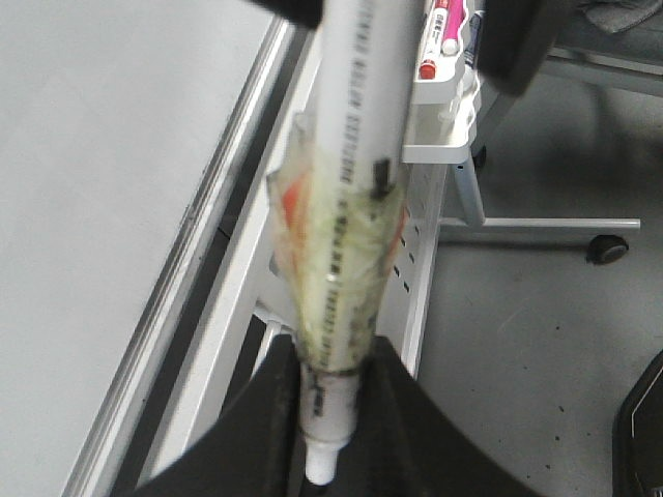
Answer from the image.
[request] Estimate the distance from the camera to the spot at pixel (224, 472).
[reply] 65 mm
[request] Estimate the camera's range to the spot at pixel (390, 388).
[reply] 90 mm
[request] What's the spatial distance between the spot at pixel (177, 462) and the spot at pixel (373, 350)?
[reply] 46 mm
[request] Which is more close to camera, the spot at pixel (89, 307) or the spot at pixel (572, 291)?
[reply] the spot at pixel (89, 307)
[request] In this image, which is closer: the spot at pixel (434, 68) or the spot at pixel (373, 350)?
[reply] the spot at pixel (373, 350)
